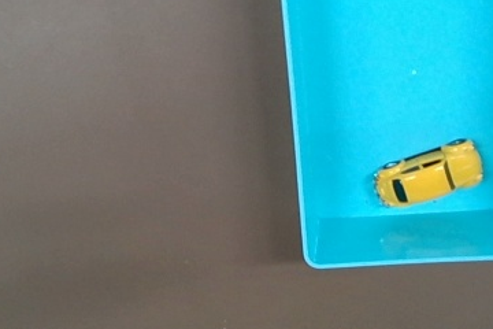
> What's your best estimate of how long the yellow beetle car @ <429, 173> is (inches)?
4.2 inches
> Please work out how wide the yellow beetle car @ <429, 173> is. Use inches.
1.9 inches
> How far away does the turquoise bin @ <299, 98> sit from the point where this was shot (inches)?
19.5 inches
